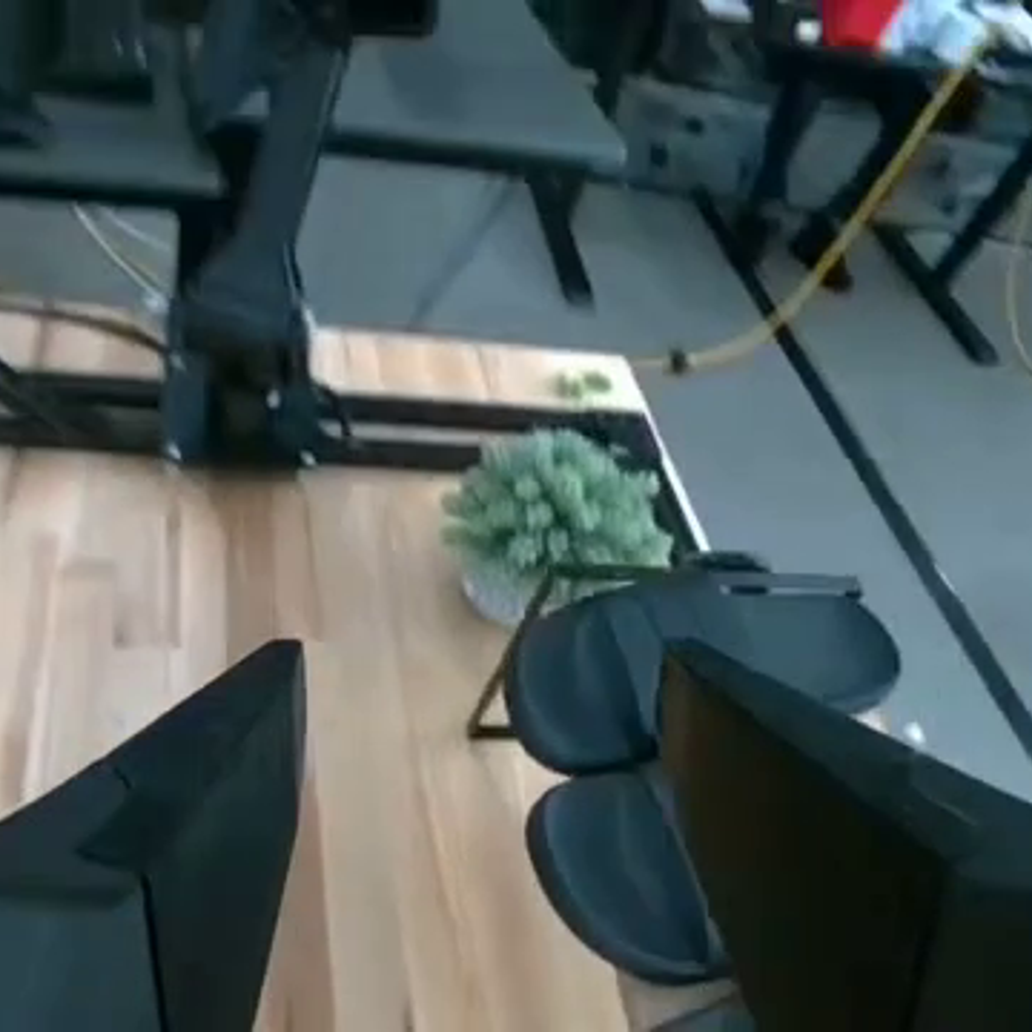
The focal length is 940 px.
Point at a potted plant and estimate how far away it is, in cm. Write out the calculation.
Position in the image: (548, 505)
Endpoints: (459, 552), (651, 476)
Apparent span = √((651 - 459)² + (552 - 476)²) = 206 px
Actual span ≈ 14.6 cm
Depth = focal length · actual span / apparent span = 940 · 14.6 / 206 = 66.6 cm
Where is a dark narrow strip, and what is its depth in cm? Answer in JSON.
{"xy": [976, 646], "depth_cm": 209.0}
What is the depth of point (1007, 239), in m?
3.605
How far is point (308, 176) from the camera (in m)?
0.631
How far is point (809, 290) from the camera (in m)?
2.971
